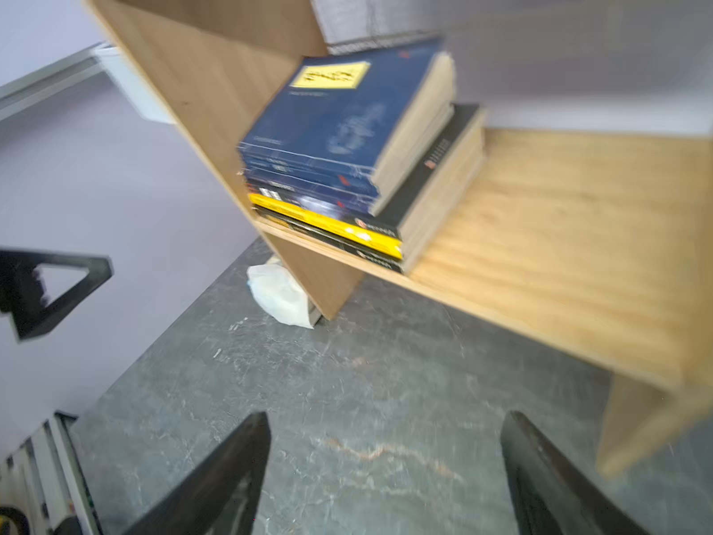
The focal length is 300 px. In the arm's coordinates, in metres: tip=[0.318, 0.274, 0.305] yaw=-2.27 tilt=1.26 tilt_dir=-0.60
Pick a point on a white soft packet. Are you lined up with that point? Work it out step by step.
White soft packet: pixel (281, 297)
Going straight down, the gripper lands at: (467, 526)
Offset right in the picture ≈ -0.235 m
Offset up in the picture ≈ 0.267 m
Picture right, in the arm's axes = (cos(yaw), sin(yaw)) = (cos(-2.27), sin(-2.27)) = (-0.644, -0.765)
Picture up, in the arm's axes = (-sin(yaw), cos(yaw)) = (0.765, -0.644)
Move = offset right × picture right + offset up × picture up = -0.235 × (-0.644, -0.765) + 0.267 × (0.765, -0.644) = (0.356, 0.008) m
Target = tip + move = (0.318, 0.274) + (0.356, 0.008) = (0.674, 0.282) m
Distance to move = √(0.356² + 0.008²) = 0.356 m
Lined up (within 0.02 m)? 0.356 ≥ 0.02, so no
